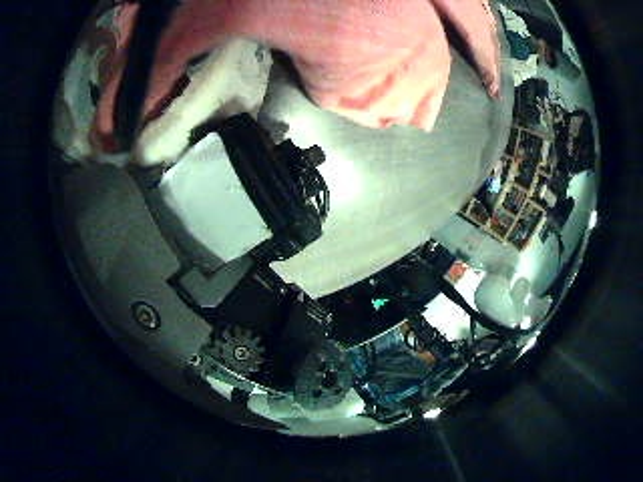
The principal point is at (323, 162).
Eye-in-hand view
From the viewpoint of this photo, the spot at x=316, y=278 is 0.12 m away.
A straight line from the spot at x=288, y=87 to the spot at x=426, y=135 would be 0.11 m long.
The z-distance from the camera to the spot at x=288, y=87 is 0.06 m.
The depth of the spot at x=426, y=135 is 0.11 m.
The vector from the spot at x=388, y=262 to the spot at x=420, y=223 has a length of 0.07 m.
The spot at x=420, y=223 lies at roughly 0.16 m from the camera.
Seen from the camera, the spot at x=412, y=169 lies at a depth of 0.12 m.
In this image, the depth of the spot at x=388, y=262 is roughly 0.17 m.
